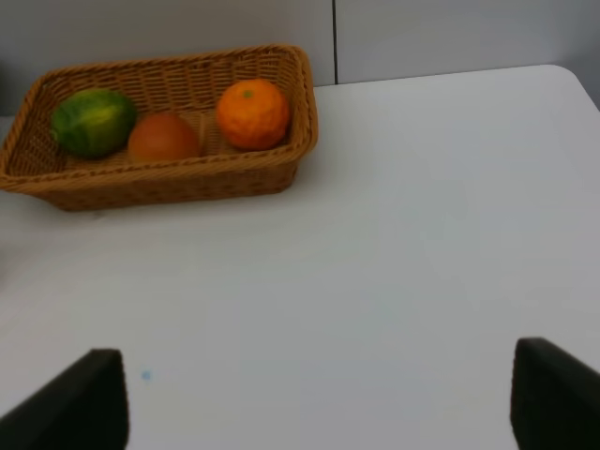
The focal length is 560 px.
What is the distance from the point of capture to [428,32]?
0.663 m

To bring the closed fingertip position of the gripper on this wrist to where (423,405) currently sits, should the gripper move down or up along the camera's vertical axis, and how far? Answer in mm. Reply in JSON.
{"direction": "down", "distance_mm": 94}

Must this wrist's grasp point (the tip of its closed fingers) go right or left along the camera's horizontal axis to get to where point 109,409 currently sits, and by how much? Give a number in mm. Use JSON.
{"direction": "left", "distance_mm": 44}

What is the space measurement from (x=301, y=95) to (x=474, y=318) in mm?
282

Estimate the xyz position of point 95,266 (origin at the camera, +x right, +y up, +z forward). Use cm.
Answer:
(-18.7, -3.4, 52.3)

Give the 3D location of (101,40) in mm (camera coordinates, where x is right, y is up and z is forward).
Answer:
(-221, 212, 640)

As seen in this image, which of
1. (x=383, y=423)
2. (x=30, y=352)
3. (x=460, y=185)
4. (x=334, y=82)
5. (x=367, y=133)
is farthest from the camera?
(x=334, y=82)

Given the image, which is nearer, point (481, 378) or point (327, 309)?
point (481, 378)

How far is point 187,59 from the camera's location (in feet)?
2.104

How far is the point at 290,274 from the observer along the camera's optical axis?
49.7 cm

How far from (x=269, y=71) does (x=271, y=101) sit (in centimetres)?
9.6

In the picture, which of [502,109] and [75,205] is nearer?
[75,205]

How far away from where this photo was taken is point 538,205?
20.92 inches

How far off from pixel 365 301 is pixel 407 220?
104 mm

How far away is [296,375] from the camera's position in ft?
1.400

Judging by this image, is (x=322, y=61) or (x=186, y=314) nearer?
(x=186, y=314)

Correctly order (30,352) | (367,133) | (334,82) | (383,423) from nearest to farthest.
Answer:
(383,423)
(30,352)
(367,133)
(334,82)

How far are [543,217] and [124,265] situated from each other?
38.6 cm

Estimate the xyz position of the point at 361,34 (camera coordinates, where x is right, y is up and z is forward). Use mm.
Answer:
(73, 227, 660)

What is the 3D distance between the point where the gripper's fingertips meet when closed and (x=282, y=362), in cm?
32.4

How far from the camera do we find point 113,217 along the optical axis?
1.863 feet

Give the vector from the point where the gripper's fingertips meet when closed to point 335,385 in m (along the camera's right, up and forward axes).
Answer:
(0.022, -0.085, 0.298)

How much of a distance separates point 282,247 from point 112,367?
1.323 feet

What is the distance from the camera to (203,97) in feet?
2.195

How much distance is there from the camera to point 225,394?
420 mm

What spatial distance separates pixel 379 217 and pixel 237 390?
0.213 m

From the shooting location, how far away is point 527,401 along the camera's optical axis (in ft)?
0.392
